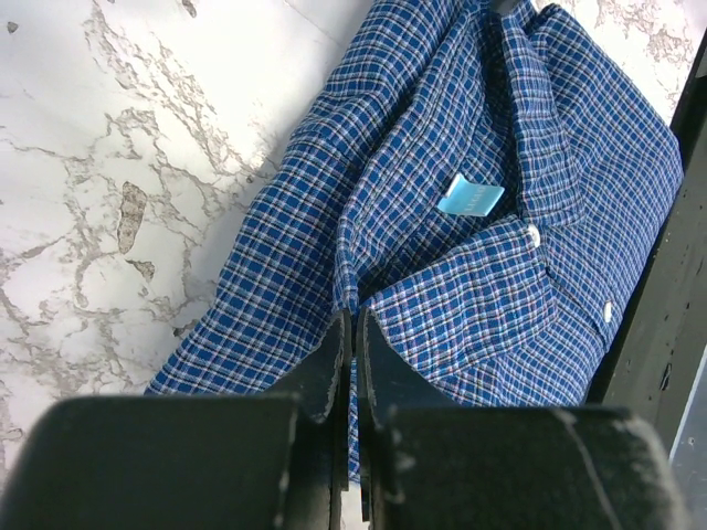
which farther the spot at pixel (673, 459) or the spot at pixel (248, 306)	the spot at pixel (673, 459)
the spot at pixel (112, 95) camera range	160 millimetres
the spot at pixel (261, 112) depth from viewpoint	187 millimetres
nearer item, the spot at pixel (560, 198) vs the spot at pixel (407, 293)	the spot at pixel (407, 293)
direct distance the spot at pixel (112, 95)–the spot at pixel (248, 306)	94 millimetres
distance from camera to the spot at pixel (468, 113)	193 millimetres
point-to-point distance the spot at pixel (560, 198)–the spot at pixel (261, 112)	149 millimetres
